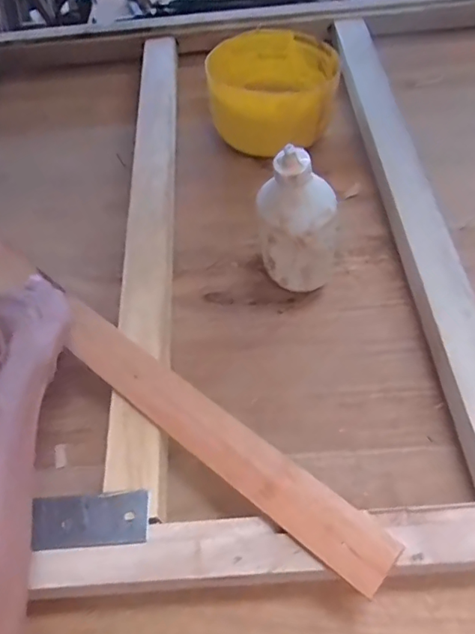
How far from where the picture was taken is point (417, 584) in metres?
0.386

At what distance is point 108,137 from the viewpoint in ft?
2.390

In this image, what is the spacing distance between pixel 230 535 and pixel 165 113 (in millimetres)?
543

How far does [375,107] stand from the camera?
654 mm

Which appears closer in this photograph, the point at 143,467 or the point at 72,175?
the point at 143,467

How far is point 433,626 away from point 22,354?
1.163ft

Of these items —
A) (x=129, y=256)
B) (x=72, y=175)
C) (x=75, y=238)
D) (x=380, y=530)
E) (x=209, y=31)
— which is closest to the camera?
(x=380, y=530)

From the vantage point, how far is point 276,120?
59.0 centimetres

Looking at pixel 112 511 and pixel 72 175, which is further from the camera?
pixel 72 175

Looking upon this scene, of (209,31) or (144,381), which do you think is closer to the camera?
(144,381)

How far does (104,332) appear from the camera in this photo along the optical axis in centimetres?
47.9

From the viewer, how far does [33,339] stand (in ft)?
1.245

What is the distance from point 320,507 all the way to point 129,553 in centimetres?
14.2

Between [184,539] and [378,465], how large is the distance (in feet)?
0.580

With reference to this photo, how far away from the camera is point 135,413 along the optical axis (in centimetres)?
43.4

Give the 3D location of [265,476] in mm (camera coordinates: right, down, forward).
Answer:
(21, 122, 386)

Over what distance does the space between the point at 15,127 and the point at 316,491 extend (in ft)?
2.240

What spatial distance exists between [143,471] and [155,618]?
10.8 cm

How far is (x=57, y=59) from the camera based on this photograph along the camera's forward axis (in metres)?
0.822

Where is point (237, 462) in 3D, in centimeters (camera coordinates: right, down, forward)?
(0.0, 11.4, 39.5)

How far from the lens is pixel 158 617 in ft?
1.257

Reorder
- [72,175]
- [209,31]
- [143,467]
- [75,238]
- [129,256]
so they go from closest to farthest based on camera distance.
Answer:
[143,467], [129,256], [75,238], [72,175], [209,31]

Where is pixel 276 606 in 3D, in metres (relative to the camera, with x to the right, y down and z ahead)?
(0.029, 0.216, 0.379)
